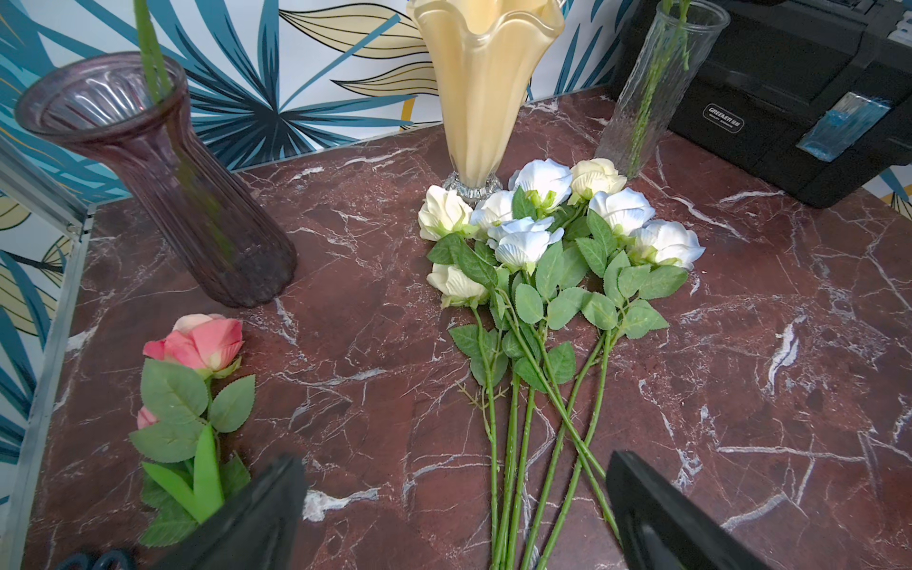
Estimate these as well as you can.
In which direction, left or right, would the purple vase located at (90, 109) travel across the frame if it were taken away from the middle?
Left
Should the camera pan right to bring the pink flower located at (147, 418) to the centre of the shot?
No
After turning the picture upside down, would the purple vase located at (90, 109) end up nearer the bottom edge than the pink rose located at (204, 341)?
Yes
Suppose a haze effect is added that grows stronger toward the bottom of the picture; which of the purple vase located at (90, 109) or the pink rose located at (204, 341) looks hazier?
The pink rose
